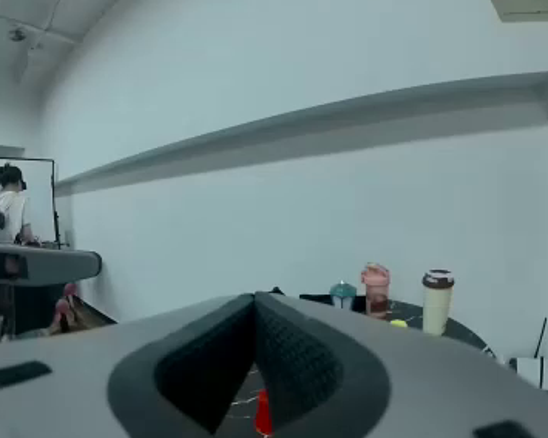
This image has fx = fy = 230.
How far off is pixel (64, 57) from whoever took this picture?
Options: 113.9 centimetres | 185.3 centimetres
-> 185.3 centimetres
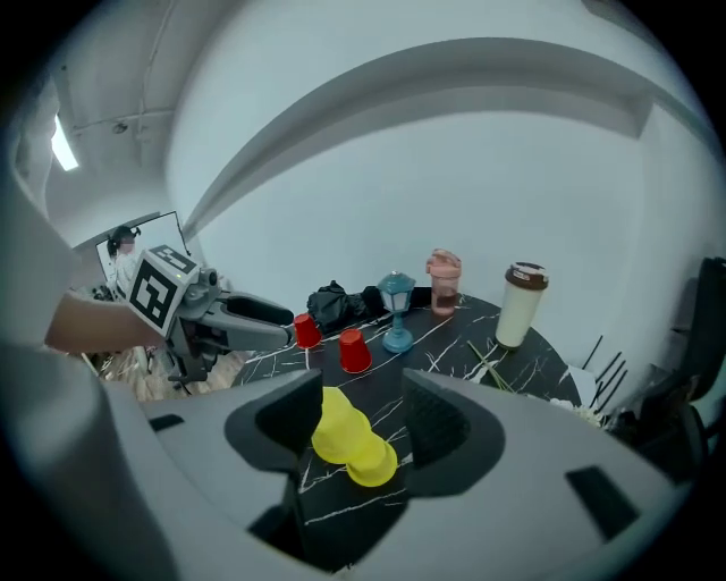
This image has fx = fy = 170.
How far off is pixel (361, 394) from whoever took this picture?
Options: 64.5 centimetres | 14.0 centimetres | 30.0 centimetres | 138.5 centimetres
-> 30.0 centimetres
